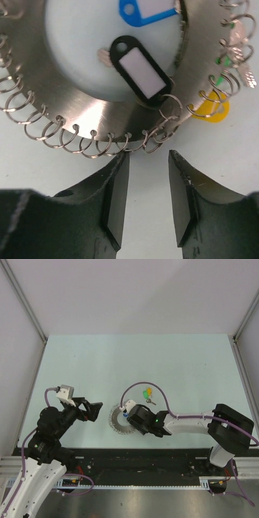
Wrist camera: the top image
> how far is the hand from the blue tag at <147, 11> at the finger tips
9.3 cm
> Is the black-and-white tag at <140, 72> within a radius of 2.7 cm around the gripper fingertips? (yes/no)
no
